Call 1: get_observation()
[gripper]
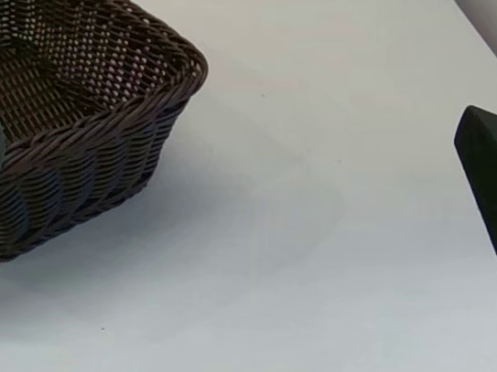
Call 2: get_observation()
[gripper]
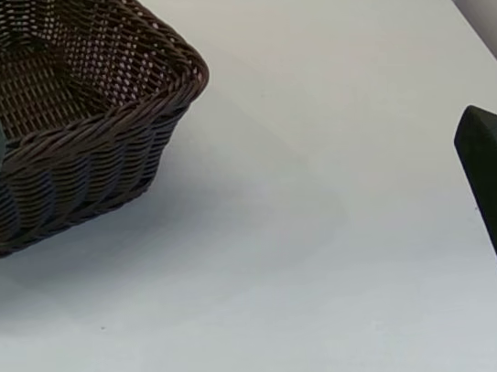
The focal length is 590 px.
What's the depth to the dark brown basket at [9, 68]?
The dark brown basket at [9, 68] has a depth from the camera of 0.496 m.
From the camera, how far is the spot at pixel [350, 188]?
Along the camera's viewing axis, the spot at pixel [350, 188] is 0.446 m out.
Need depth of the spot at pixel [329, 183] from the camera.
Relative to the camera, the spot at pixel [329, 183] sits at a depth of 0.449 m.
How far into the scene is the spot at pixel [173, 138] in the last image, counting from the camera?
The spot at pixel [173, 138] in the last image appears at a camera distance of 0.470 m.
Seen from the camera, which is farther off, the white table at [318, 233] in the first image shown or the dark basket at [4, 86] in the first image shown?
As for the white table at [318, 233] in the first image shown and the dark basket at [4, 86] in the first image shown, the farther away is the dark basket.
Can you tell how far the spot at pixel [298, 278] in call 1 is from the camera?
The spot at pixel [298, 278] in call 1 is at a depth of 0.381 m.
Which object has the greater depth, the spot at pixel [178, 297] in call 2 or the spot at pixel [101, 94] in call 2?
From the camera's viewpoint, the farther of the spot at pixel [178, 297] in call 2 and the spot at pixel [101, 94] in call 2 is the spot at pixel [101, 94] in call 2.
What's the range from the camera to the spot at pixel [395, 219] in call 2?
By my estimate, the spot at pixel [395, 219] in call 2 is 0.428 m from the camera.
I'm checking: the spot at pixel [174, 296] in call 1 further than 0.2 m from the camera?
yes
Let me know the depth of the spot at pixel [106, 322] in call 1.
The spot at pixel [106, 322] in call 1 has a depth from the camera of 0.343 m.
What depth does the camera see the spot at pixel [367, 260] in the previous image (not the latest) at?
Looking through the camera, the spot at pixel [367, 260] in the previous image (not the latest) is about 0.397 m away.
